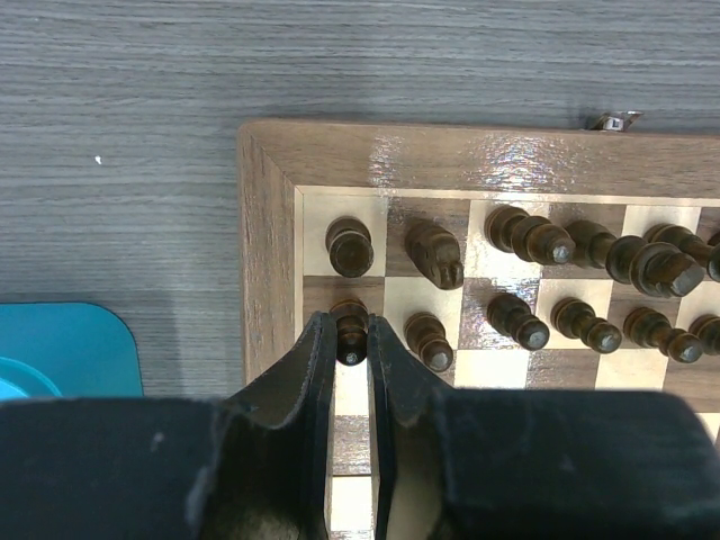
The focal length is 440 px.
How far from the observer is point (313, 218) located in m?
0.160

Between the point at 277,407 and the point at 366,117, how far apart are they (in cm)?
13.3

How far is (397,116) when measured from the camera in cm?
17.6

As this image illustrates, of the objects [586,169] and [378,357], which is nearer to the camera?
[378,357]

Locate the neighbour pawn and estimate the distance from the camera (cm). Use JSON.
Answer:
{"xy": [431, 341], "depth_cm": 15.2}

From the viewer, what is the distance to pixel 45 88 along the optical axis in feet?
0.541

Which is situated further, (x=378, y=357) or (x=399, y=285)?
(x=399, y=285)

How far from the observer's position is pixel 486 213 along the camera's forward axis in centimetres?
16.3

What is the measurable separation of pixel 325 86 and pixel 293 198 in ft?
0.162

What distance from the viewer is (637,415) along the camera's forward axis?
0.034 metres

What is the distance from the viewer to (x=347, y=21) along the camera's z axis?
0.166m

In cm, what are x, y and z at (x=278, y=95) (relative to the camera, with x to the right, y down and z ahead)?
(-3.2, -6.9, 17.1)

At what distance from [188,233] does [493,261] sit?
123mm

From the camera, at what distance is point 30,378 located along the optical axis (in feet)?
0.449

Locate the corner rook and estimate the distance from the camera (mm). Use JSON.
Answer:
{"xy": [349, 245], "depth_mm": 132}

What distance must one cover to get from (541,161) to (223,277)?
0.441 ft

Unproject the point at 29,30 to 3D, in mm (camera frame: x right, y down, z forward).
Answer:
(-121, -88, 160)

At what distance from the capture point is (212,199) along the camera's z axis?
0.180 m

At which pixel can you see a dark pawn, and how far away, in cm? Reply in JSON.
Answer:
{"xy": [351, 315], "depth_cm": 15.8}
